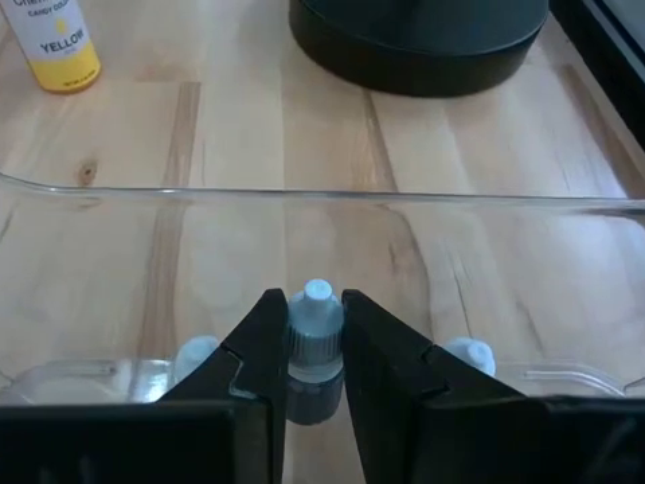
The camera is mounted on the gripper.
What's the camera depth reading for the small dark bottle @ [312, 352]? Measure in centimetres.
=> 9.6 centimeters
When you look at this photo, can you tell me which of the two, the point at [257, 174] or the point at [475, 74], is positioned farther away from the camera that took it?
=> the point at [475, 74]
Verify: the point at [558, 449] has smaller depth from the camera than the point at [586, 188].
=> yep
